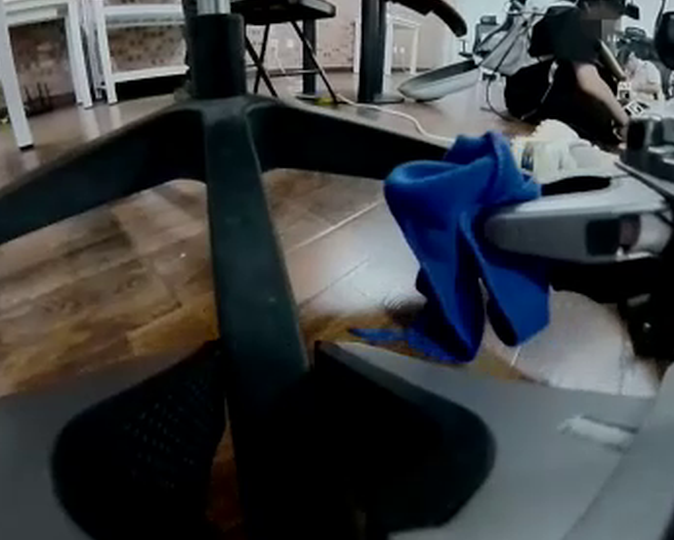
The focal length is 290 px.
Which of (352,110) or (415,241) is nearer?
(415,241)

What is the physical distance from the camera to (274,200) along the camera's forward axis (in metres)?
0.417

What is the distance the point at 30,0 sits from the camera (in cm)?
61.3

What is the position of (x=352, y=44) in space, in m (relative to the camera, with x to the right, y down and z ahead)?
(0.330, -2.816, 3.090)

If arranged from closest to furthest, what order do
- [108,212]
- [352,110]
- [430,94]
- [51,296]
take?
[51,296] < [108,212] < [352,110] < [430,94]

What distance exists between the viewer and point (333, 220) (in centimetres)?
38.6

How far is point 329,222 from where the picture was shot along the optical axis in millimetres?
380

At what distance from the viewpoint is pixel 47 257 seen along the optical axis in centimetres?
25.6

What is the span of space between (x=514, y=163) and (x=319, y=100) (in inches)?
47.72

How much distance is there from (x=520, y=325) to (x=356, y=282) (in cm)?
15.3

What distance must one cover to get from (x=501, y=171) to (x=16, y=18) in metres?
2.383

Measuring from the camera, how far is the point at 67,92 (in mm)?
1334

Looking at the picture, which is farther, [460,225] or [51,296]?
[51,296]

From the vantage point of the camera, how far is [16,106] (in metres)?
0.495

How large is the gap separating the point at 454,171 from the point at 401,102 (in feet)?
4.371

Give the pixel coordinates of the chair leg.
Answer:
[231, 249]

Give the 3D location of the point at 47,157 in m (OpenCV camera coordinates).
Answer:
(-0.793, -0.274, 0.528)

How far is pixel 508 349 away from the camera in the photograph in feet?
0.814
